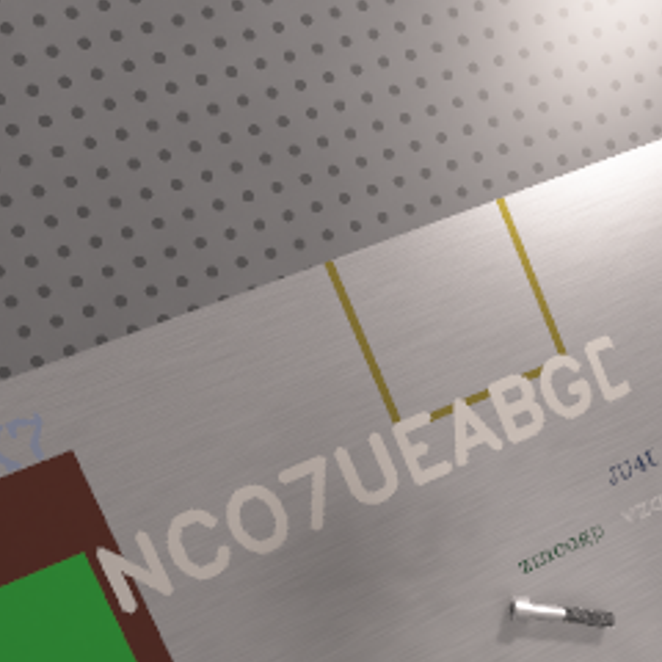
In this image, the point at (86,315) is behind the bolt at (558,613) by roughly 4 centimeters.
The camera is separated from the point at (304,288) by 25 centimeters.
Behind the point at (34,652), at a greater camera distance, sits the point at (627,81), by 4 centimeters.
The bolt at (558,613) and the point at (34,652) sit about 18 centimeters from each other.
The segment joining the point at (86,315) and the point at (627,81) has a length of 22 centimeters.
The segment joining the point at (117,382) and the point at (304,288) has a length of 7 centimeters.
